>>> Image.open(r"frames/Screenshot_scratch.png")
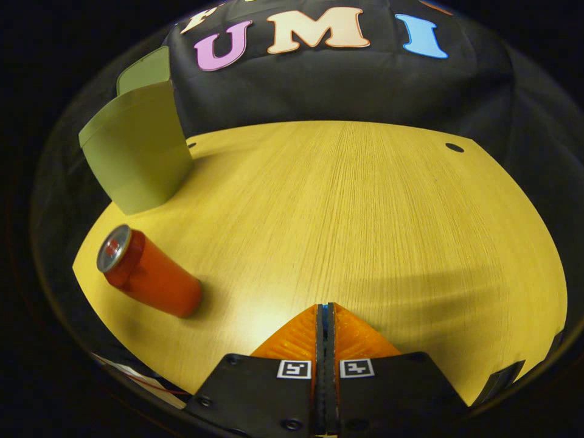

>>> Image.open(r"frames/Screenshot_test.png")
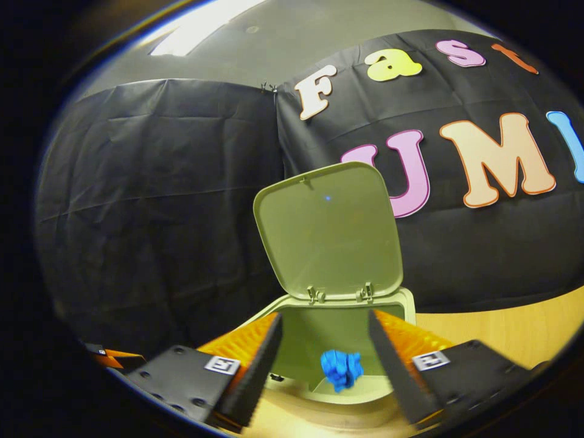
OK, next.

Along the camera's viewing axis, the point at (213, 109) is 0.947 meters out.
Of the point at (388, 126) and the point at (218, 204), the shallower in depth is the point at (388, 126).
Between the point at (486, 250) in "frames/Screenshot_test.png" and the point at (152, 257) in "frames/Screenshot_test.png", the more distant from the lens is the point at (152, 257) in "frames/Screenshot_test.png".
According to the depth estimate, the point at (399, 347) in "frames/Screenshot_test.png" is 0.070 meters from the camera.
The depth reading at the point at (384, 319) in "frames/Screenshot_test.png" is 0.111 meters.
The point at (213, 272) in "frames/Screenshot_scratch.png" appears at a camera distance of 0.217 meters.
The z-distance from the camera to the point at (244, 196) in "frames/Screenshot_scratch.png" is 0.321 meters.
